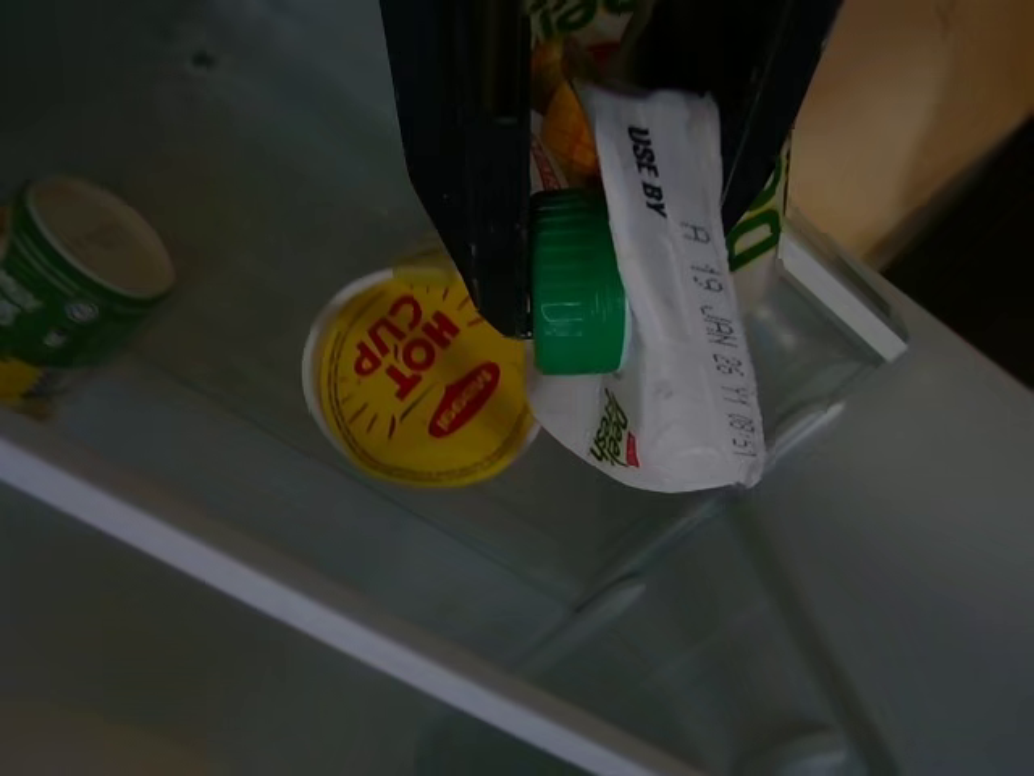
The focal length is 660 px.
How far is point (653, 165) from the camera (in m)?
0.068
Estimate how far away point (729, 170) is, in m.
0.076
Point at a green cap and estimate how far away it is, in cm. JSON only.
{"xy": [577, 301], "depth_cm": 8.1}
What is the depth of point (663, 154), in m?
0.067
